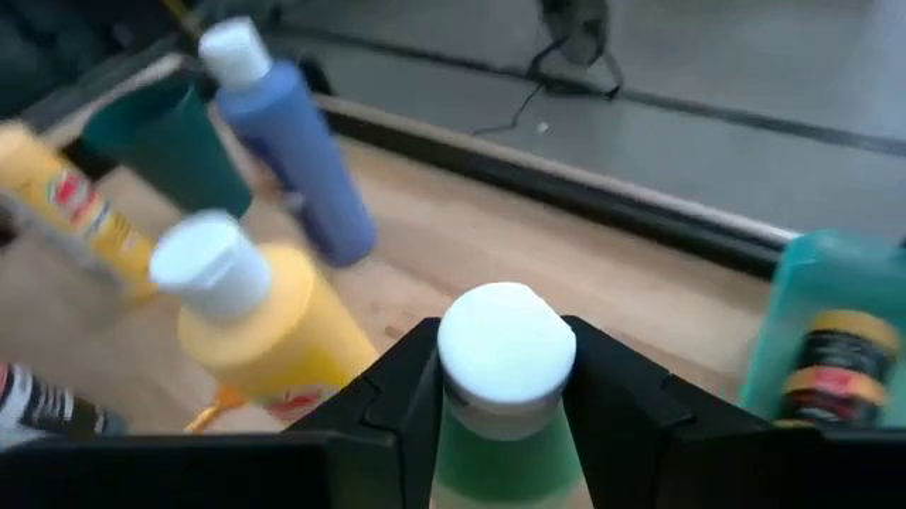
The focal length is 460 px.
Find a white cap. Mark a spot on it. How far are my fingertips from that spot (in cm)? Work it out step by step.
Where the fingertips would meet: at (506, 332), depth ≈ 10.9 cm
White cap: at (504, 337), depth ≈ 8.8 cm
Ahead = object depth − fingertip depth = 8.8 − 10.9 = -2.1 cm
Right of the fingertips ≈ -0.2 cm
Down from the fingertips ≈ -0.3 cm
Total distance = √(ahead² + right² + down²) = √((-2.1)² + (-0.2)² + (-0.3)²) = 2.1 cm
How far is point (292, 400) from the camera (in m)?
0.166
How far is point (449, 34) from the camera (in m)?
2.350
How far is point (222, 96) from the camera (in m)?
0.243
